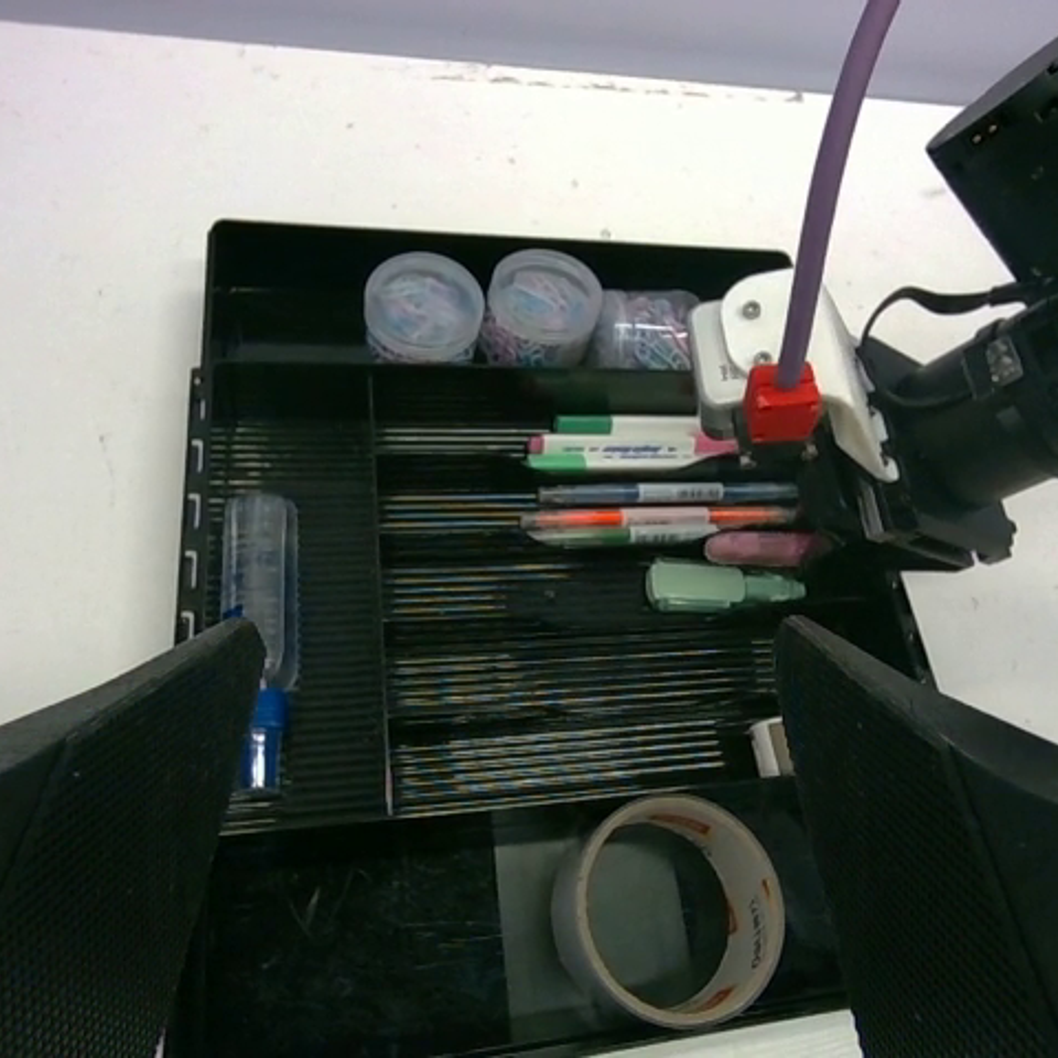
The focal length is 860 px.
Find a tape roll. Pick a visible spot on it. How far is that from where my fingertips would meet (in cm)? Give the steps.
Where the fingertips would meet: at (506, 678), depth ≈ 14.8 cm
Tape roll: at (743, 869), depth ≈ 35.7 cm
Forward = object depth − fingertip depth = 35.7 − 14.8 = 20.9 cm
Right of the fingertips ≈ 8.8 cm
Down from the fingertips ≈ 11.5 cm
Straight-line distance = √(forward² + right² + down²) = √(20.9² + 8.8² + 11.5²) = 25.4 cm
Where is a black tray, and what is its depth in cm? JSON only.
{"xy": [492, 693], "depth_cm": 39.6}
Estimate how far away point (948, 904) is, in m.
0.086
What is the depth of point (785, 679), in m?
0.143
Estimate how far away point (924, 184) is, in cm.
64.5
